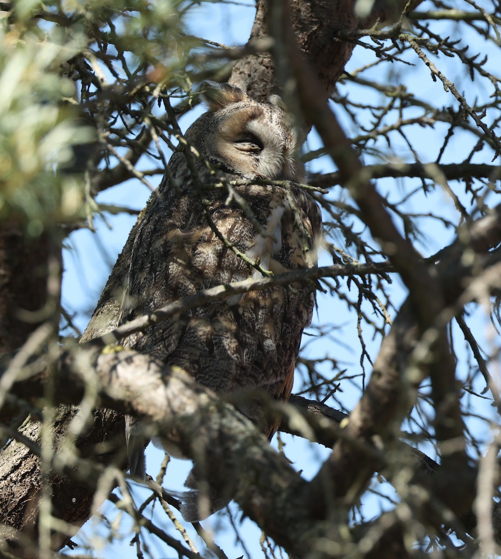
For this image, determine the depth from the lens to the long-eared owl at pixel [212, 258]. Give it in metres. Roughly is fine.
0.71 metres
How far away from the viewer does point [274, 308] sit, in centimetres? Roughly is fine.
73 centimetres
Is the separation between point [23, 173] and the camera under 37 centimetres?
No
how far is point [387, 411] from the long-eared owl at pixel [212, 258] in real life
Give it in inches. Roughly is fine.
10 inches
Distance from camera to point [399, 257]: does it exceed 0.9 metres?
No
